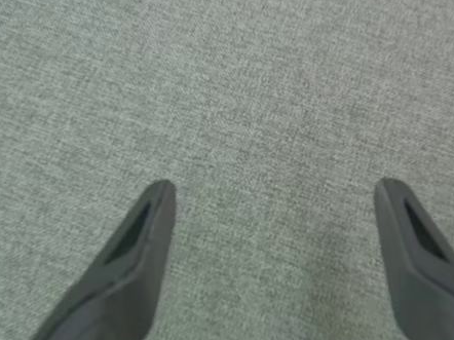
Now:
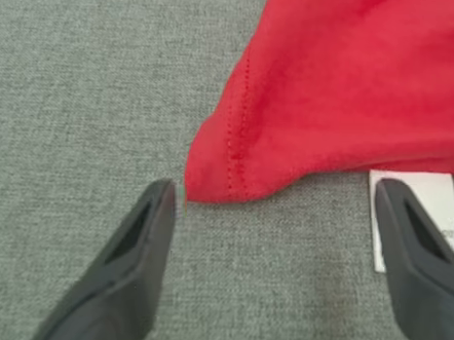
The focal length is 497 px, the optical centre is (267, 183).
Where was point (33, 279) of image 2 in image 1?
[330, 84]
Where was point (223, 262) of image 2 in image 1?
out of view
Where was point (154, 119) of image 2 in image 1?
out of view
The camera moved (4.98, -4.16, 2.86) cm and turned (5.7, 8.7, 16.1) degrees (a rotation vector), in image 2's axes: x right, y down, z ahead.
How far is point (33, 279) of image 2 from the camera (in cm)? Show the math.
Same point in image 1: (330, 84)
Lens distortion: small
Corrected for the turn = (330, 84) rotated by (-5.7, -8.7, -16.1) degrees = (232, 131)
Parallax in x = 232 - 33 = 199 px
Pixels from centre = 232 - 267 = -35 px
Depth = (focal length * move right - pixels from centre * move ahead) / parallax = (497 * 4.98 - (-35) * 2.86) / 199 = (2475.06 - (-100.1)) / 199 = 2575.16 / 199 = 12.9 cm
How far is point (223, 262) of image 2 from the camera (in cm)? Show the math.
Same point in image 1: out of view, so can't triangulate
Depth ≈ 13.5 cm
